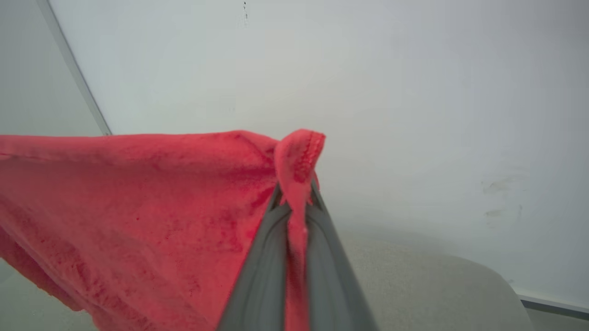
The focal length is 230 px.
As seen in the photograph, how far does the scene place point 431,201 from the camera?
615 millimetres

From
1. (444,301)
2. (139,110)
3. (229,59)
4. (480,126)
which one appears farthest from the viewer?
(139,110)

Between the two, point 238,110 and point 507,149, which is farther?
point 238,110

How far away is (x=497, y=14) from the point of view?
380 mm

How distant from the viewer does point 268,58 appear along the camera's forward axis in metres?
0.576

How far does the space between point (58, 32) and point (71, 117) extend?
1.040ft

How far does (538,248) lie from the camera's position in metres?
0.570

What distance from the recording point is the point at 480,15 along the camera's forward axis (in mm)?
391

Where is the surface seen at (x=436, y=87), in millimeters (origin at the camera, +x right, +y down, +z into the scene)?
(310, -166, 478)

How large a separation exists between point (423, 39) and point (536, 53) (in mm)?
201

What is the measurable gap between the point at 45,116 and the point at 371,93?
3.784 ft

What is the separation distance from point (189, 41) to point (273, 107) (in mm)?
303

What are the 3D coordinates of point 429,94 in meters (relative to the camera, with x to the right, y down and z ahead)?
(0.300, -0.155, 0.490)

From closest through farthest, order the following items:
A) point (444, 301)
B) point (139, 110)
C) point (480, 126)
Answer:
point (444, 301), point (480, 126), point (139, 110)

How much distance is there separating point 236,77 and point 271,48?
138 millimetres

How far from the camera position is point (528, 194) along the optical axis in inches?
20.34

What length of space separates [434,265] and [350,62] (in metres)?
0.489

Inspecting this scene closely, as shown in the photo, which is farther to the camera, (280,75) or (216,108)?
(216,108)

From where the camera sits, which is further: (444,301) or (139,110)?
(139,110)

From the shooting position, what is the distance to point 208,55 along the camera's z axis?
0.631 m

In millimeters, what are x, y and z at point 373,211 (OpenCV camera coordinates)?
(250, 146, 695)

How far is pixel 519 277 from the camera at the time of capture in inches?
24.84

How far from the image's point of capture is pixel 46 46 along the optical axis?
72.7 cm
